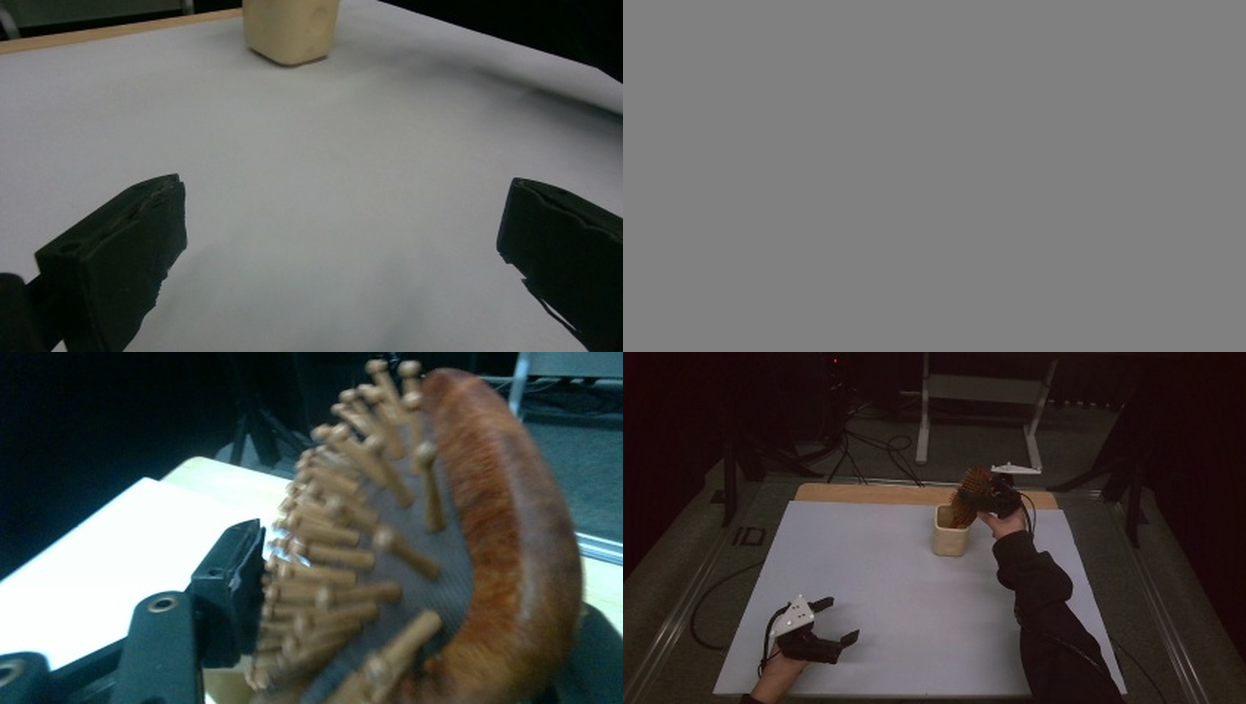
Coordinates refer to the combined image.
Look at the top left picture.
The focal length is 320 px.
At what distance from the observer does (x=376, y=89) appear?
32.9 centimetres

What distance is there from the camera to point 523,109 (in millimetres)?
334

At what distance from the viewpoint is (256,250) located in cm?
17.0

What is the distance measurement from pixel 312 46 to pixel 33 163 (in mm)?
264

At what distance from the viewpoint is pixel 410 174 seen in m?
0.231

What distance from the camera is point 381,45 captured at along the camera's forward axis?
0.436 m

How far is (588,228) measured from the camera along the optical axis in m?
0.065

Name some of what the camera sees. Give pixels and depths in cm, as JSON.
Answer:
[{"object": "cup", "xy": [291, 30], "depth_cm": 31.6}]

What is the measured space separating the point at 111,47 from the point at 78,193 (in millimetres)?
227

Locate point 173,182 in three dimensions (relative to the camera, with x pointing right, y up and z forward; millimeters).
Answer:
(-35, -2, 81)

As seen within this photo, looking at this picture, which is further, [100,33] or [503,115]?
[100,33]

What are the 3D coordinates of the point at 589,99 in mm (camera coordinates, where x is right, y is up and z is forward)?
(328, 91, 372)

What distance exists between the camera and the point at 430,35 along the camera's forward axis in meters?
0.489

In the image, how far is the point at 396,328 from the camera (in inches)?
5.77

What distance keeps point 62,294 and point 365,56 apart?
15.63 inches

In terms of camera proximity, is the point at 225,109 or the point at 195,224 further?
the point at 225,109

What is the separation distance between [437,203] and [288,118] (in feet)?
0.448

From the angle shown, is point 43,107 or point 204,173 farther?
point 43,107
